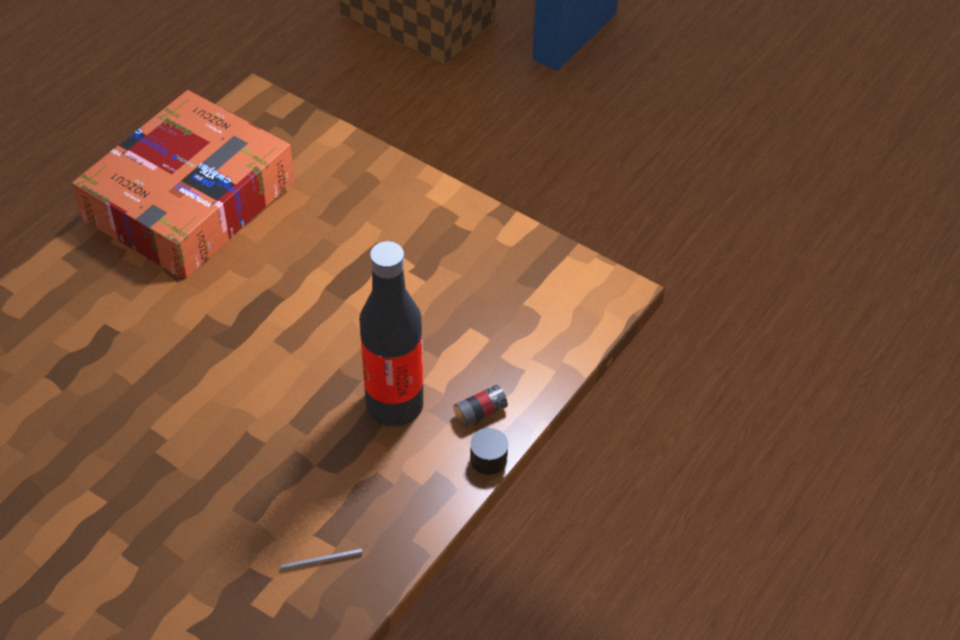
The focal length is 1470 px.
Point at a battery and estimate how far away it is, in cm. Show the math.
Location: (480, 405)
Endpoints: (456, 417), (504, 394)
Size in pixels = sqrt((504 - 456)^2 + (417 - 394)^2) = 53 px
Real size: about 5.4 cm
Depth = focal length * real size / size in pixels = 1470 * 5.4 / 53 = 149.8 cm
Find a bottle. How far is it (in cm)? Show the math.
Location: (391, 342)
Endpoints: (360, 335), (421, 333)
Size in pixels = sqrt((421 - 360)^2 + (335 - 333)^2) = 61 px
Real size: about 5.8 cm
Depth = focal length * real size / size in pixels = 1470 * 5.8 / 61 = 139.8 cm
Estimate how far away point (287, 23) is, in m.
3.269
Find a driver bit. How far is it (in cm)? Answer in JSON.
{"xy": [321, 559], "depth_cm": 139.4}
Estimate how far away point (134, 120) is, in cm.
306.4
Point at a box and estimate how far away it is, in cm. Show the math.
Location: (184, 183)
Endpoints: (117, 240), (248, 123)
Size in pixels = sqrt((248 - 117)^2 + (240 - 123)^2) = 176 px
Real size: about 20.1 cm
Depth = focal length * real size / size in pixels = 1470 * 20.1 / 176 = 167.9 cm
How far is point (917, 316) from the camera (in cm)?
275.9
